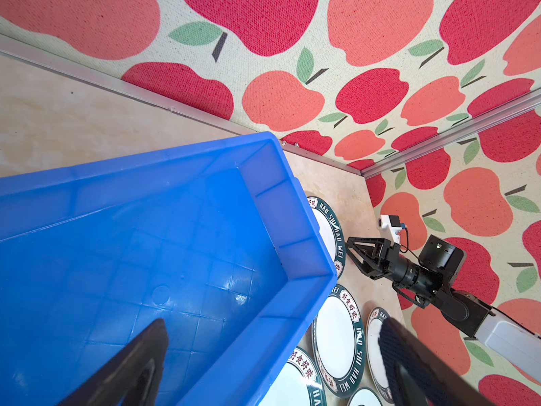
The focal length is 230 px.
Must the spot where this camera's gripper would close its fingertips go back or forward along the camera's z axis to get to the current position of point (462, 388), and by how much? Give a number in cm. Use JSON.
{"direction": "back", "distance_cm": 3.6}

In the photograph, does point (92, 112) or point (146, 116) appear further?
point (146, 116)

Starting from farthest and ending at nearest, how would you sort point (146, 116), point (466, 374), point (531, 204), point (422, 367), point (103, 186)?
point (466, 374) > point (531, 204) > point (146, 116) > point (103, 186) > point (422, 367)

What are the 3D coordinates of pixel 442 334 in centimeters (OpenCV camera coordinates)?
(52.3, 37.4, 68.5)

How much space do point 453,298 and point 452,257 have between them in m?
0.075

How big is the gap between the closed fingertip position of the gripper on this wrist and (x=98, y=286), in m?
0.219

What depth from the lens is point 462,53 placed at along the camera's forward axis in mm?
426

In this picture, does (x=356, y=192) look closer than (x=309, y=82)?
No

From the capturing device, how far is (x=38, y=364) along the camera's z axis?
19.0 centimetres

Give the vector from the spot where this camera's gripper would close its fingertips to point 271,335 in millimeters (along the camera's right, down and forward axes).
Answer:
(0, 103, 188)

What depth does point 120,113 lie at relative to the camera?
11.89 inches

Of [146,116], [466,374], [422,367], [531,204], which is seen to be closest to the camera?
[422,367]

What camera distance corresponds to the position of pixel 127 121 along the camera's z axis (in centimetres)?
30.6

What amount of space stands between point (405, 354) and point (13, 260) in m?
0.287

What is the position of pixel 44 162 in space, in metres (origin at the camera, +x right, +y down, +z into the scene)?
(-0.231, -0.038, 0.235)

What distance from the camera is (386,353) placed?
0.295 feet

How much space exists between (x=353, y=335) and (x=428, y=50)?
0.548 meters

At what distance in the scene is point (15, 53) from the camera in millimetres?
258

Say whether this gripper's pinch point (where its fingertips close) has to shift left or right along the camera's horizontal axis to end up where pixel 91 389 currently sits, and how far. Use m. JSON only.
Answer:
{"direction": "left", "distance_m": 0.049}

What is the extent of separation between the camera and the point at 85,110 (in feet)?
0.901

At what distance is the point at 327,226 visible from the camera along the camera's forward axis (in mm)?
550

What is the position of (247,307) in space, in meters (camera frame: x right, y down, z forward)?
(-0.034, 0.144, 0.340)

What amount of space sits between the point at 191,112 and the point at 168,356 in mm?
338

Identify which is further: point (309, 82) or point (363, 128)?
point (363, 128)

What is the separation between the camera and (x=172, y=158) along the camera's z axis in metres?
0.223

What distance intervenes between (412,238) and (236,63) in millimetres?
739

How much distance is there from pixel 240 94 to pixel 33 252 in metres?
0.343
